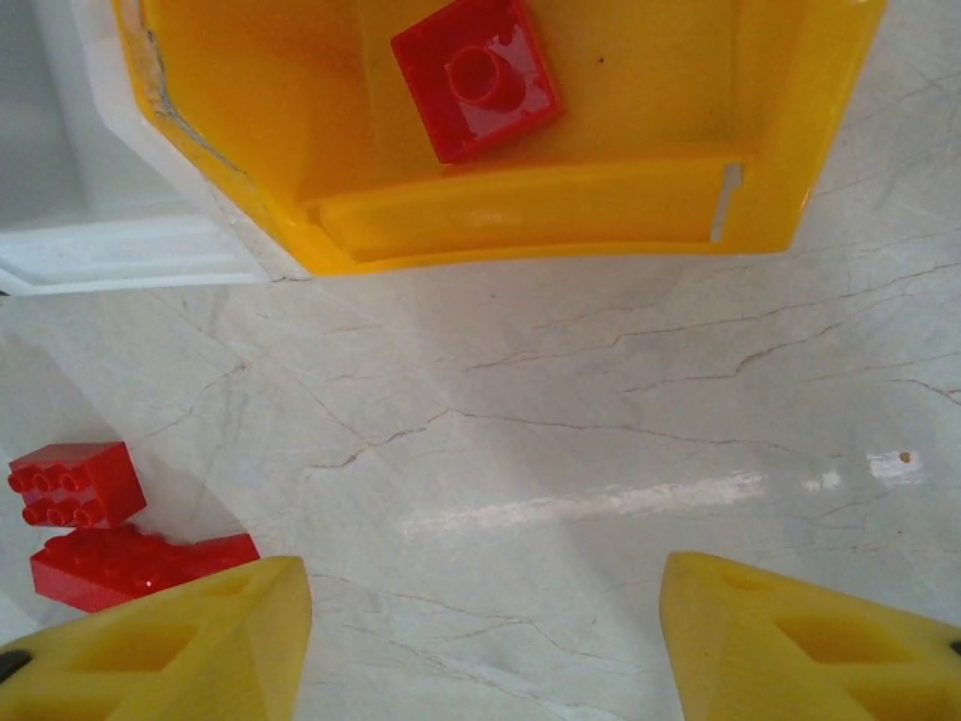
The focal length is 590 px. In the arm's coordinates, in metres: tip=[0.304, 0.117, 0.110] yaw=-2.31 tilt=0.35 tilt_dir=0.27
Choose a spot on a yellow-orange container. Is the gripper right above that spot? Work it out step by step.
Yellow-orange container: pixel (526, 211)
Spot straight below the gripper: (575, 391)
Offset right in the picture ≈ -0.006 m
Offset up in the picture ≈ 0.055 m
Picture right, in the arm's axes = (cos(yaw), sin(yaw)) = (cos(-2.31), sin(-2.31)) = (-0.674, -0.739)
Picture up, in the arm's axes = (-sin(yaw), cos(yaw)) = (0.739, -0.674)
Move = offset right * picture right + offset up * picture up = -0.006 * (-0.674, -0.739) + 0.055 * (0.739, -0.674) = (0.045, -0.033) m
Goal = tip + move = (0.304, 0.117) + (0.045, -0.033) = (0.349, 0.084) m
Distance to move = sqrt(0.045^2 + (-0.033)^2) = 0.056 m
Lined up (within 0.02 m)? 0.056 >= 0.02, so no
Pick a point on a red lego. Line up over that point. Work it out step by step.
Red lego: pixel (478, 75)
Spot straight below the gripper: (575, 391)
Offset right in the picture ≈ -0.023 m
Offset up in the picture ≈ 0.087 m
Picture right, in the arm's axes = (cos(yaw), sin(yaw)) = (cos(-2.31), sin(-2.31)) = (-0.674, -0.739)
Picture up, in the arm's axes = (-sin(yaw), cos(yaw)) = (0.739, -0.674)
Move = offset right * picture right + offset up * picture up = -0.023 * (-0.674, -0.739) + 0.087 * (0.739, -0.674) = (0.080, -0.042) m
Goal = tip + move = (0.304, 0.117) + (0.080, -0.042) = (0.384, 0.075) m
Distance to move = sqrt(0.080^2 + (-0.042)^2) = 0.090 m
Lined up before the move (within 0.02 m)? 0.090 >= 0.02, so no
